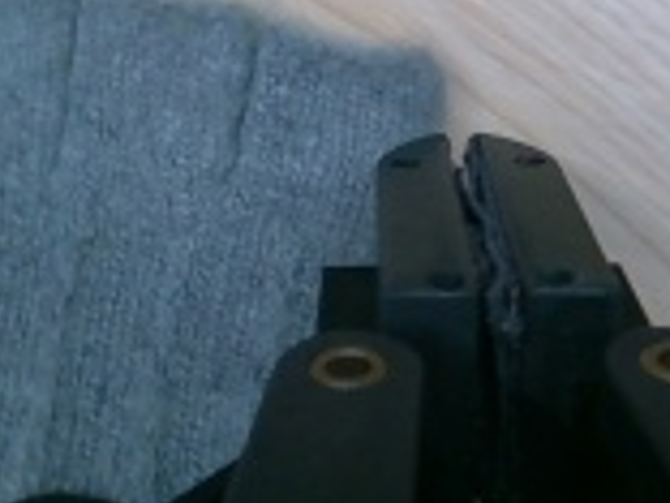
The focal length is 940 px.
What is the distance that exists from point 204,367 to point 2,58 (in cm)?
3.8

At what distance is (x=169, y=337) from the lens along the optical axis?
9.5 cm

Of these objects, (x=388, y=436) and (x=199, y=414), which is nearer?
(x=388, y=436)

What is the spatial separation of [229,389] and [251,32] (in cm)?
3.7

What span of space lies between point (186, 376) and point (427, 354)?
0.03 meters

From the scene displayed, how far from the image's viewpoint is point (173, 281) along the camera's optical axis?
0.313 ft

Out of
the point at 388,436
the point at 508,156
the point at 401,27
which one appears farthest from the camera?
the point at 401,27

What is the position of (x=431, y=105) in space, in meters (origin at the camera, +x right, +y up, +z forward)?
(0.011, 0.017, 0.106)

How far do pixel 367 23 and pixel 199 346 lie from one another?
4.5 centimetres

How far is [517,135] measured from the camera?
11.2cm

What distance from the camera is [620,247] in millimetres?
111

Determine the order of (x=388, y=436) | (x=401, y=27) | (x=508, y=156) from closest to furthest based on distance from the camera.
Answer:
(x=388, y=436) → (x=508, y=156) → (x=401, y=27)

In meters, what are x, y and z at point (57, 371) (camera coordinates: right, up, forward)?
(-0.027, -0.012, 0.096)

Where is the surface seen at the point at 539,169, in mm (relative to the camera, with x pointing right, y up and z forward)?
(20, 8, 89)

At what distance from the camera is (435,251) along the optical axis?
0.260ft

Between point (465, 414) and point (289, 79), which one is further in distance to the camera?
point (289, 79)

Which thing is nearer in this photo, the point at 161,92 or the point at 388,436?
the point at 388,436

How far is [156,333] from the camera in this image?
0.10 metres

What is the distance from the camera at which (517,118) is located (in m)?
0.11

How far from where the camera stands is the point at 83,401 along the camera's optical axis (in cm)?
9.6

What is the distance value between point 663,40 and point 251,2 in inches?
2.02

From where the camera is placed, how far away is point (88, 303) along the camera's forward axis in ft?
0.31
